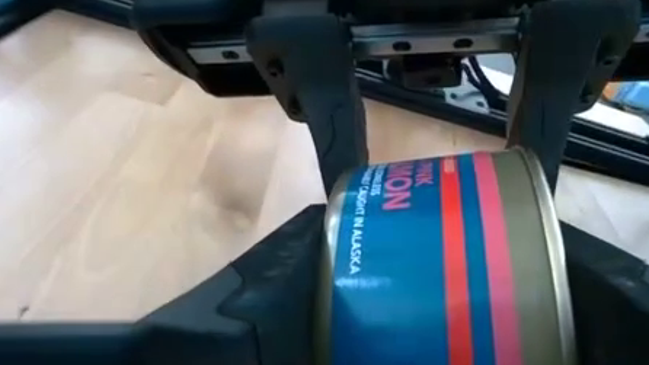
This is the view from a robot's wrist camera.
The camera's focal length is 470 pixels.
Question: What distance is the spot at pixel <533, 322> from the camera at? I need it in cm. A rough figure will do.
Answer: 8

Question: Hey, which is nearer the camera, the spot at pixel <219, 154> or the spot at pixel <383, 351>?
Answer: spot at pixel <383, 351>

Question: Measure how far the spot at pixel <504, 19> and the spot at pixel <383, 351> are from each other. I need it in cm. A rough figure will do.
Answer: 11

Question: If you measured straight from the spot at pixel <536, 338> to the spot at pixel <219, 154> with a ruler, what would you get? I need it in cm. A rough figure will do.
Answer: 30

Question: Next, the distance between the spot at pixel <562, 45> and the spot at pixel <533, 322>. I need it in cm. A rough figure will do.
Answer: 8

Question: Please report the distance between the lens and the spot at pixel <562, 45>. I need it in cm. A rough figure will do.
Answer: 12

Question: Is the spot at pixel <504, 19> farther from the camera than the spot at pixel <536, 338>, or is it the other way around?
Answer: spot at pixel <504, 19>

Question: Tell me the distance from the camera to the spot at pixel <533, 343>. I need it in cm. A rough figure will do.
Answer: 8

